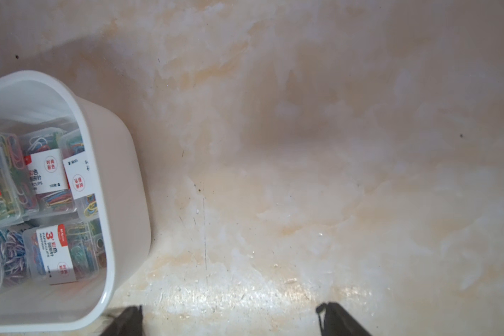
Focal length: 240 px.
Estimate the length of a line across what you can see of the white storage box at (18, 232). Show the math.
Real size ≈ 16.8 cm
Edges: (14, 73), (21, 331)
Size in pixels = √((21 - 14)² + (331 - 73)²) = 258 px
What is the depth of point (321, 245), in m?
0.183
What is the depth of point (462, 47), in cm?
15.2
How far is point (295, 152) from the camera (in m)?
0.182
